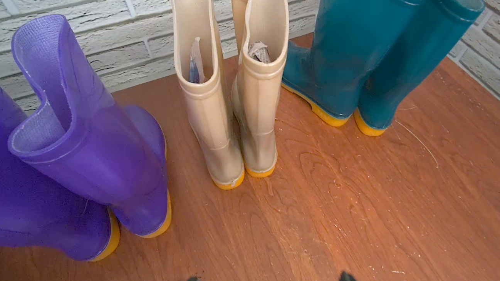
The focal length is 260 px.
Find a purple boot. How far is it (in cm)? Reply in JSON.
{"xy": [94, 144], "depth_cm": 20.5}
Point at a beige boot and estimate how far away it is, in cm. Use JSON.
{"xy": [194, 17], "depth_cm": 30.8}
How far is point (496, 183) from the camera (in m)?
0.473
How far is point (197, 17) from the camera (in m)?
0.308
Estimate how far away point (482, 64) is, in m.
0.646
